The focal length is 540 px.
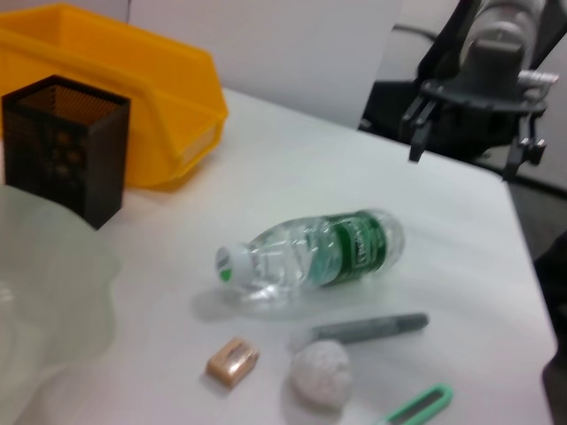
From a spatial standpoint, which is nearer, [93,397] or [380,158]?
[93,397]

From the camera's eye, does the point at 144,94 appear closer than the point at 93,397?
No

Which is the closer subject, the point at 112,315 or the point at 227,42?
the point at 112,315

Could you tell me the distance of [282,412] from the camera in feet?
1.159

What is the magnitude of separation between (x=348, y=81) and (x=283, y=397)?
0.612 meters

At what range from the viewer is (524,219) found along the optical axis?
256.3cm

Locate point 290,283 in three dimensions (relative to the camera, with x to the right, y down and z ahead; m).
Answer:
(0.011, 0.056, 0.435)

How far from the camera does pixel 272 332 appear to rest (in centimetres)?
41.4

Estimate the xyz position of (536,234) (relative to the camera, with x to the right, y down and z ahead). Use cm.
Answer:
(117.1, 8.8, 246.2)

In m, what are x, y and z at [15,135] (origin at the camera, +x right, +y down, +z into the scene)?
(-0.199, -0.060, 0.415)

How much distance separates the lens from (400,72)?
8.391 ft

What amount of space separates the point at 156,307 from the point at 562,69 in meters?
2.647

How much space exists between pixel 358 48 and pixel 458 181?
0.257m

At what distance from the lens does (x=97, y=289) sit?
1.081ft

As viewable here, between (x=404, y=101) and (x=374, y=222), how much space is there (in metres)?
1.721

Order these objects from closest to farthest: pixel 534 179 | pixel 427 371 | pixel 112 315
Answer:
pixel 112 315
pixel 427 371
pixel 534 179

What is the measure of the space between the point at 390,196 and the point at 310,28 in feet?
1.042

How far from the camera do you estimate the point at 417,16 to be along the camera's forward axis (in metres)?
2.457

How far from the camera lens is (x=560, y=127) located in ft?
8.693

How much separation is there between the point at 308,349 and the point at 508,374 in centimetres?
18.6

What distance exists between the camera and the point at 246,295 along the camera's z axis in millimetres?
444

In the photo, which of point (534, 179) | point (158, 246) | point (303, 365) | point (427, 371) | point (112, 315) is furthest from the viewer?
point (534, 179)

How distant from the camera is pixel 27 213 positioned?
0.380 m
